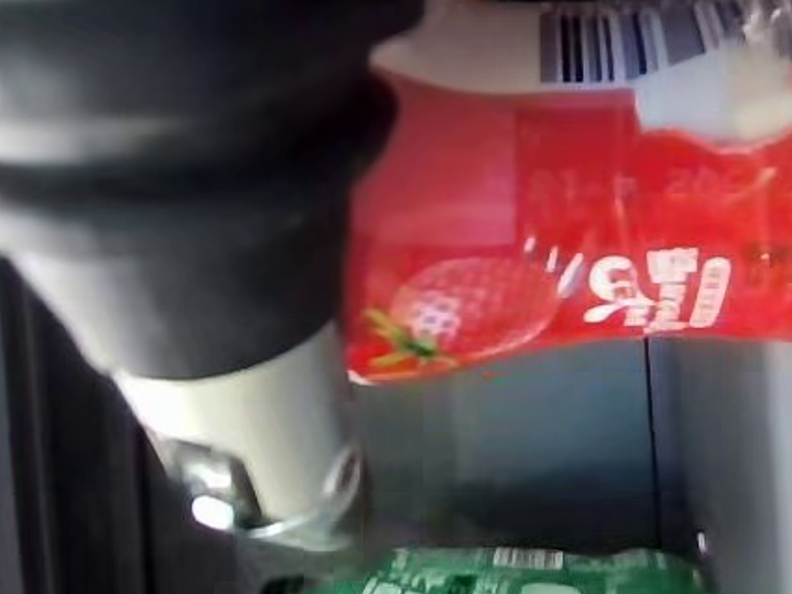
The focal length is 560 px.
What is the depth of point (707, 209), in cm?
9.0
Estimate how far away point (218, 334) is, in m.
0.07
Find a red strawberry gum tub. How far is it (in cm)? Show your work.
Position in the image: (729, 162)
Opposite edges: (641, 3), (664, 332)
Size in the image = √((664 - 641)² + (332 - 3)²) = 330 px
Real size ≈ 5.4 cm
Depth = focal length · real size / size in the image = 560 · 5.4 / 330 = 9.2 cm
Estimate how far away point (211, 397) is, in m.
0.07
